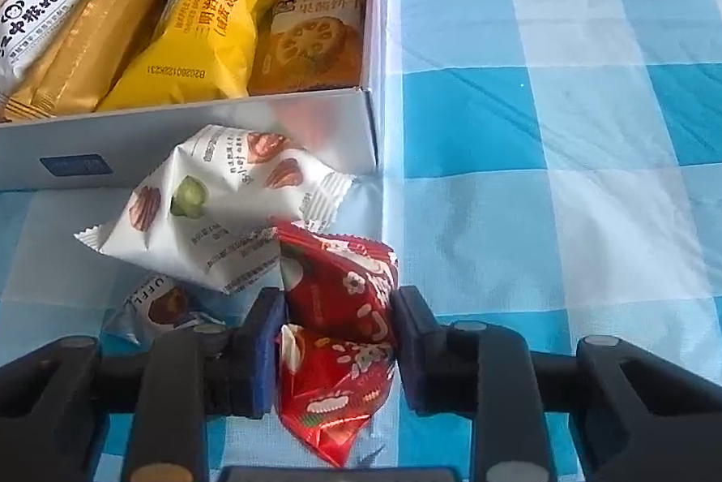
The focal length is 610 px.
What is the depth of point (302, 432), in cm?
12.4
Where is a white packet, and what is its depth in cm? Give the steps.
Pixel: (196, 220)
Endpoints: (169, 157), (267, 269)
Size in the image = √((267 - 169)² + (269 - 157)²) = 149 px
Physical size ≈ 4.5 cm
Distance from the camera = focal length · physical size / size in the image = 610 · 4.5 / 149 = 18.4 cm
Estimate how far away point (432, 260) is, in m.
0.206
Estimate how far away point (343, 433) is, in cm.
12.5
